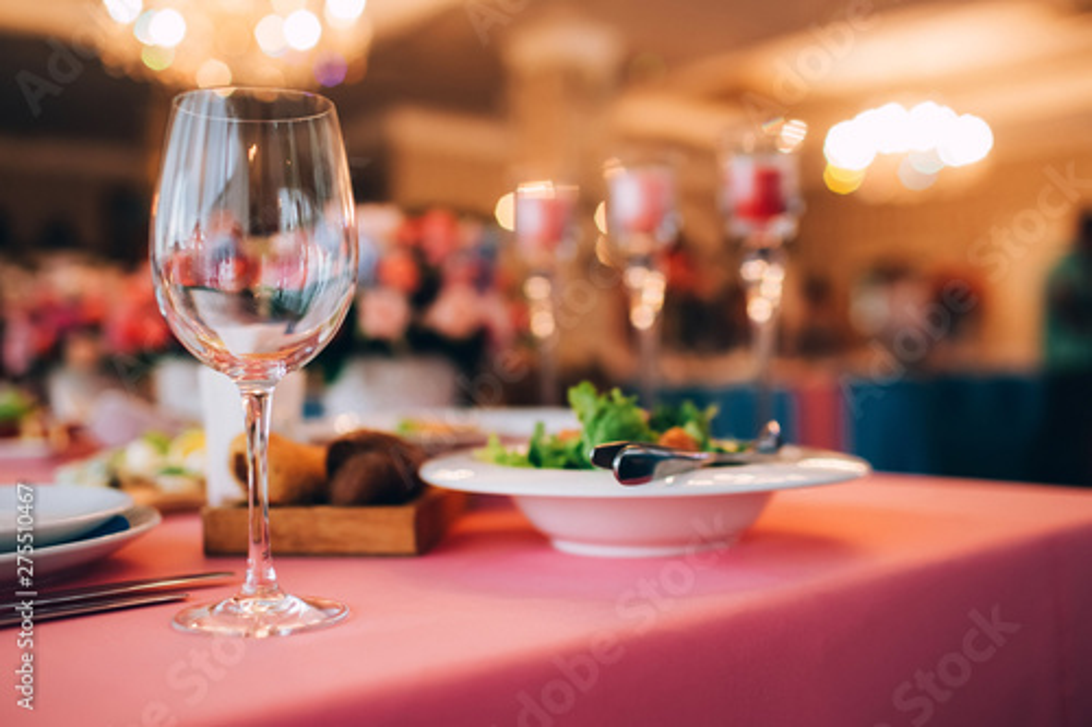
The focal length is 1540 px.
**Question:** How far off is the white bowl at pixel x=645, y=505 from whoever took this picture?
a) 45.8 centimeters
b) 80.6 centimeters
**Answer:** b) 80.6 centimeters

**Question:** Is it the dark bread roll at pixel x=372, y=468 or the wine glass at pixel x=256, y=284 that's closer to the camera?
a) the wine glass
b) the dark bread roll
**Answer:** a) the wine glass

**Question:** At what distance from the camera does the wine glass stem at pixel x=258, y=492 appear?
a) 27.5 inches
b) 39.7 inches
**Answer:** a) 27.5 inches

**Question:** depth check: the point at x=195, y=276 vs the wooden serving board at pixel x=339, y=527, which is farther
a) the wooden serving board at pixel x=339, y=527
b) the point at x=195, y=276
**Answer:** a) the wooden serving board at pixel x=339, y=527

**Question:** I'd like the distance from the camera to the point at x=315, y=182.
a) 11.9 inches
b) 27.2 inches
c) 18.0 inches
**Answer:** b) 27.2 inches

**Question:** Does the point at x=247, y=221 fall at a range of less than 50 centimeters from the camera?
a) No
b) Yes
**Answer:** a) No

